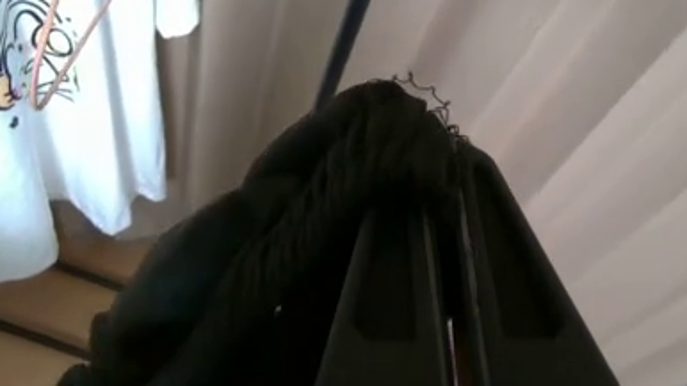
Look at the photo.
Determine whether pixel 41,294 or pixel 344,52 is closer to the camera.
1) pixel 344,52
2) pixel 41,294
1
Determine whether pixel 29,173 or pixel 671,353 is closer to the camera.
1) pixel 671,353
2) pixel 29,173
2
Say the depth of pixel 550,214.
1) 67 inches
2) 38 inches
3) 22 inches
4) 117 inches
2
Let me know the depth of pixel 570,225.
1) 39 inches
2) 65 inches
1
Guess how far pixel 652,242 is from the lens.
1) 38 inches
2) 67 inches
1
